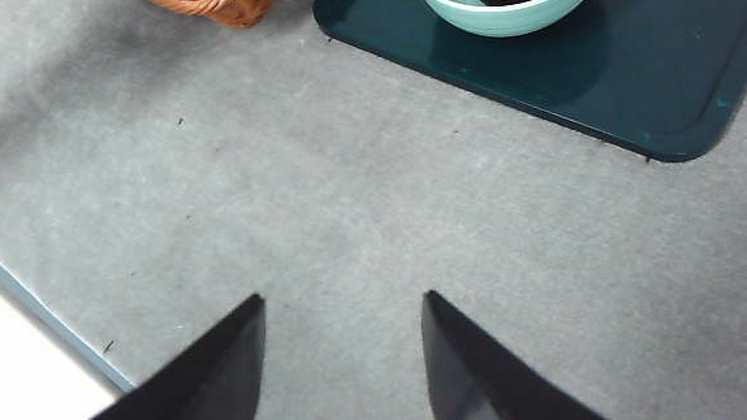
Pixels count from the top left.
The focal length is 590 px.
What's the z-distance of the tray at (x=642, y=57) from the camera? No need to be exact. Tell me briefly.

Looks like 332mm.

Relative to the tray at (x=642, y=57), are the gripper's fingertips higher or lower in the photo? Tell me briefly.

The gripper's fingertips are lower in the photo.

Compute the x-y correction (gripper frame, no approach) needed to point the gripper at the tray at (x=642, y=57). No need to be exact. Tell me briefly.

It needs 169mm right and 12mm up.

